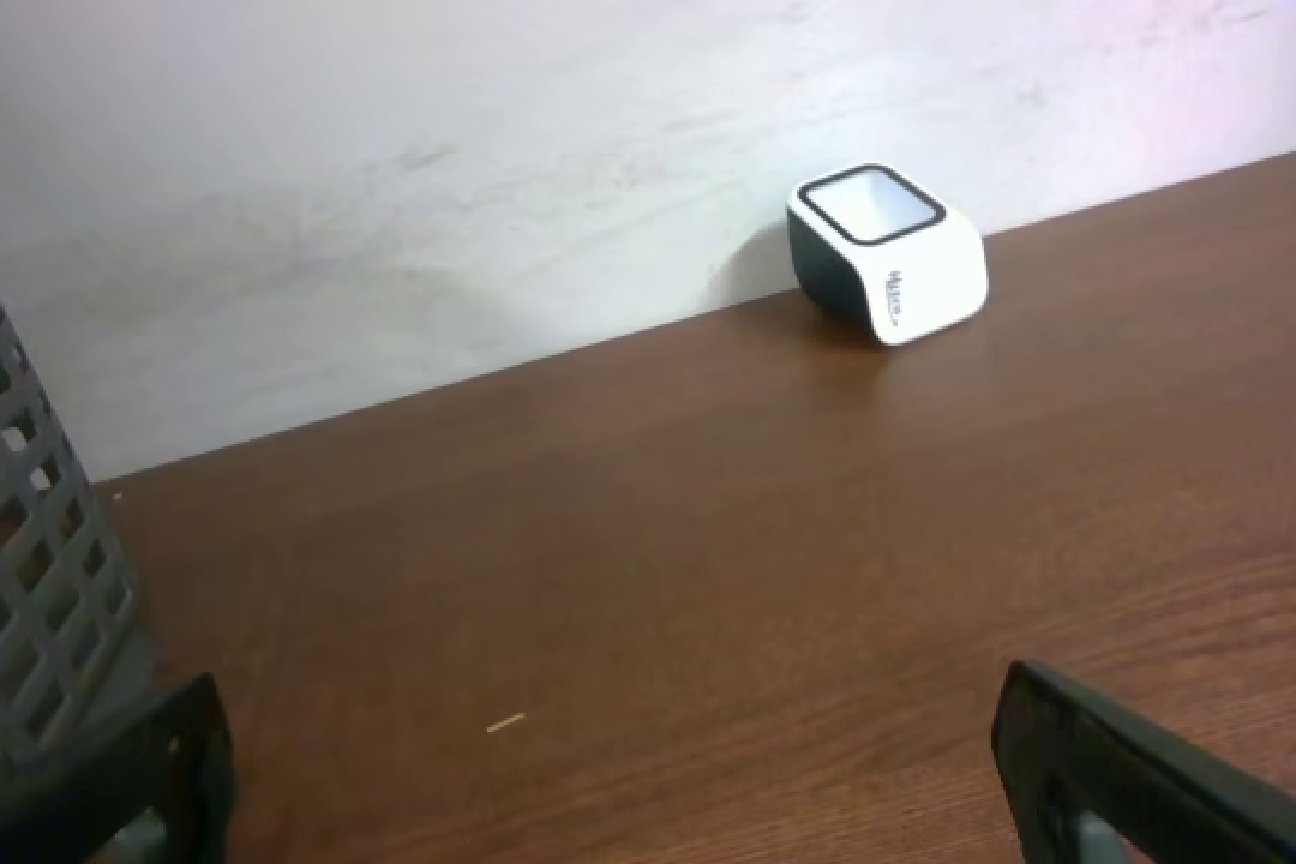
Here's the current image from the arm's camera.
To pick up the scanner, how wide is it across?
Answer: Edge to edge, the scanner spans 12.0cm.
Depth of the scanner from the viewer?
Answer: Looking through the camera, the scanner is about 48.2cm away.
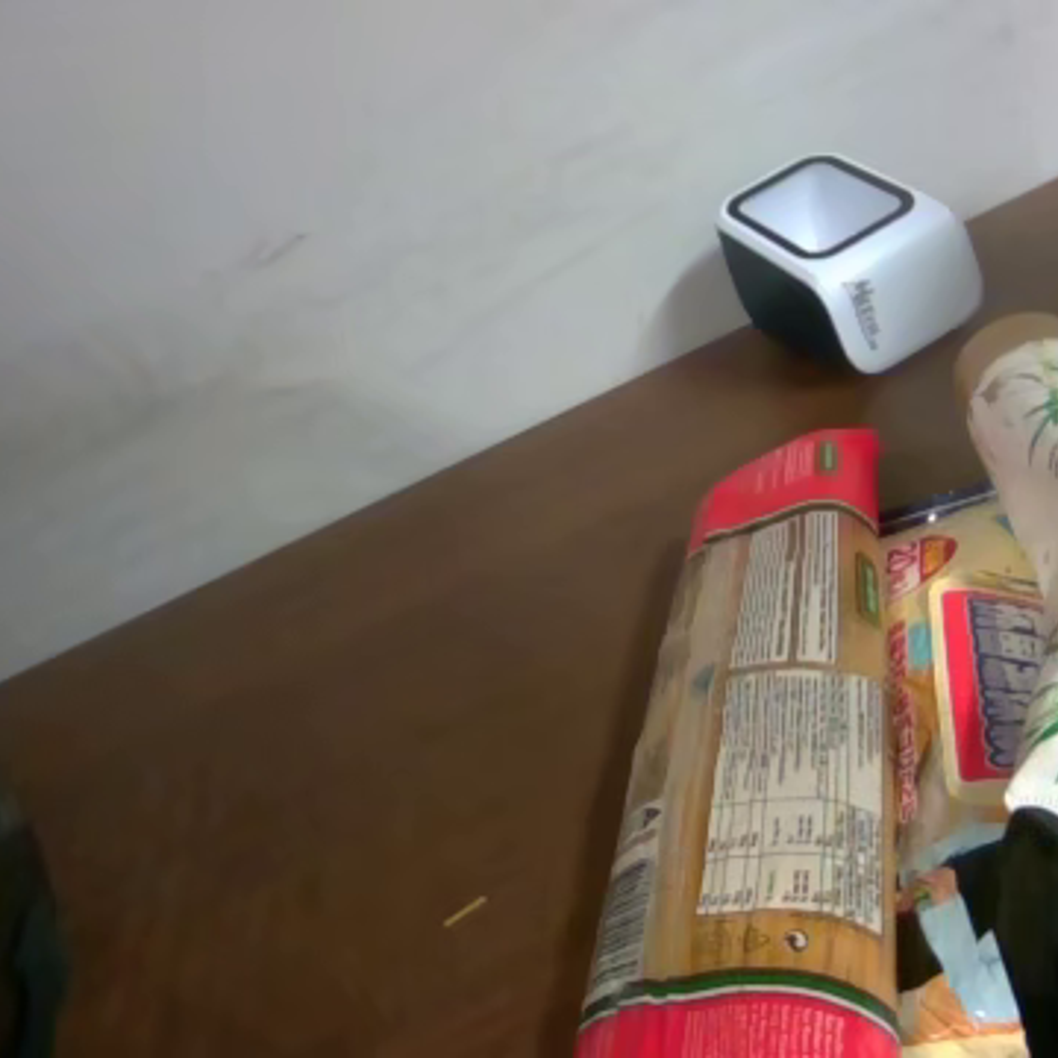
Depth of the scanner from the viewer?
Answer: Looking through the camera, the scanner is about 47.5cm away.
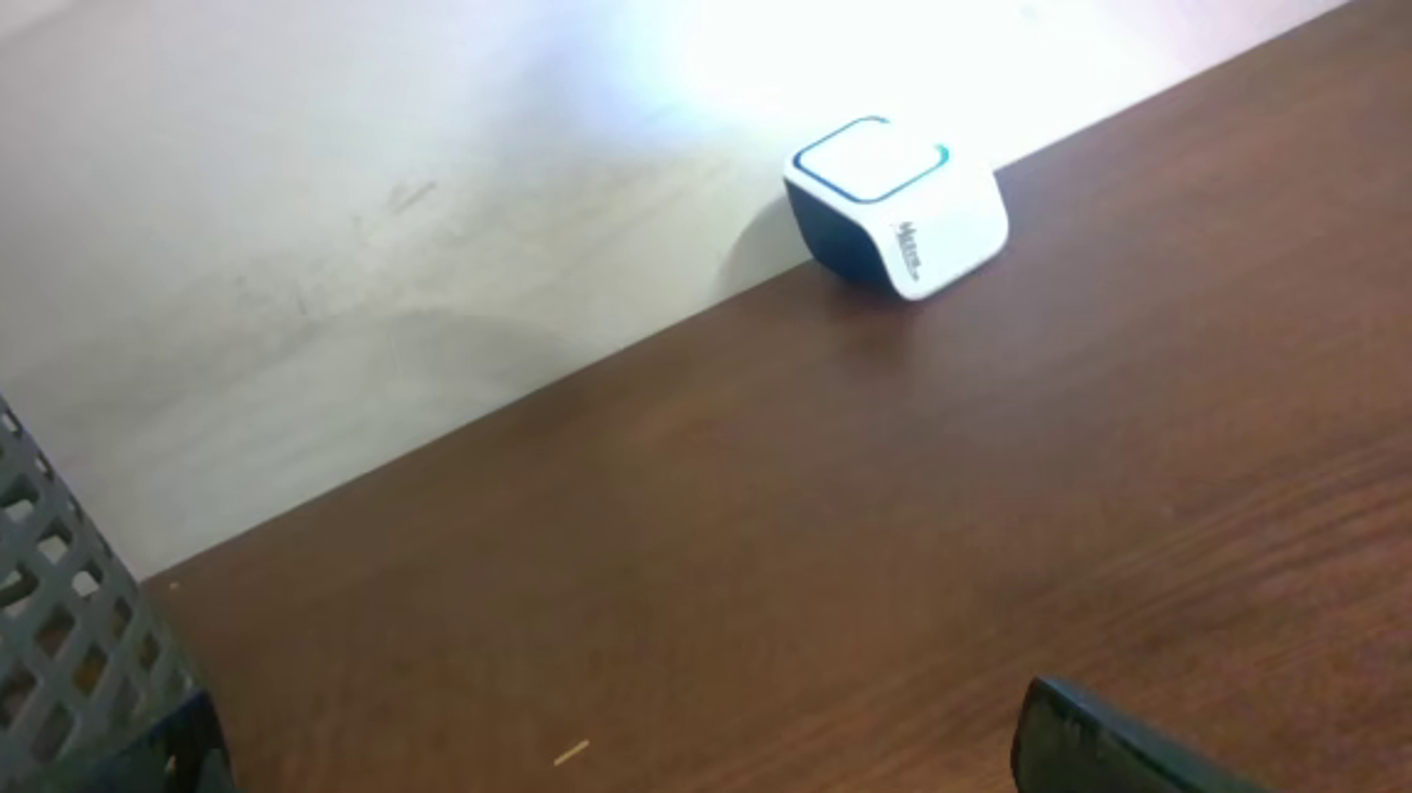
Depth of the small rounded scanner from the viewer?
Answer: Looking through the camera, the small rounded scanner is about 47.4cm away.
